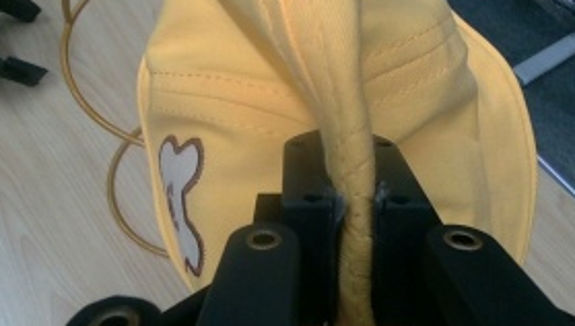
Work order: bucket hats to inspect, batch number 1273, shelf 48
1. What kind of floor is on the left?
Light, wood-look flooring.
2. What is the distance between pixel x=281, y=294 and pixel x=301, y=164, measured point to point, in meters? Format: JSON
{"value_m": 0.038}
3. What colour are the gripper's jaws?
Black.
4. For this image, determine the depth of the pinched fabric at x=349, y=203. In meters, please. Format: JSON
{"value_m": 0.087}
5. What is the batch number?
The batch number is 1273.
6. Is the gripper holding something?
Yes, it is.
